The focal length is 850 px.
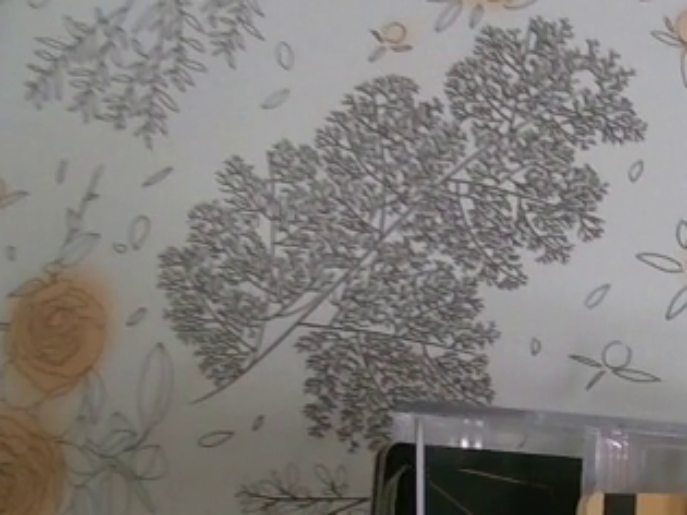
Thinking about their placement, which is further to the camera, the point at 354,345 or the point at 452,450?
the point at 354,345

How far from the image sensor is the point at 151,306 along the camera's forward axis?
0.22 m

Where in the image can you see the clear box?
[668,446]

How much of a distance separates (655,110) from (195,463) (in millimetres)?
145

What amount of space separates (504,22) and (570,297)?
7.4cm

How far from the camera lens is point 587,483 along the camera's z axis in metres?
0.15

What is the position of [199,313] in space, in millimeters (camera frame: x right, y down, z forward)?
(-36, 14, 219)

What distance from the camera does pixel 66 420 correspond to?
21.8cm

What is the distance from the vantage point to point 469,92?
0.22 metres

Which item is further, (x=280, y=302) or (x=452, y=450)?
(x=280, y=302)

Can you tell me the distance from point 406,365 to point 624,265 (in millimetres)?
59

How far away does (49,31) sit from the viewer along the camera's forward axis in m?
0.24

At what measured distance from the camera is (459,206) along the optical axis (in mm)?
214

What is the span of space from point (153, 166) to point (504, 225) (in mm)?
93

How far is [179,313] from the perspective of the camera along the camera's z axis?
0.22m

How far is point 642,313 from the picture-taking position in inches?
7.91

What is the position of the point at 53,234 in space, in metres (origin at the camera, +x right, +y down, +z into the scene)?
(-0.076, -0.006, 0.230)
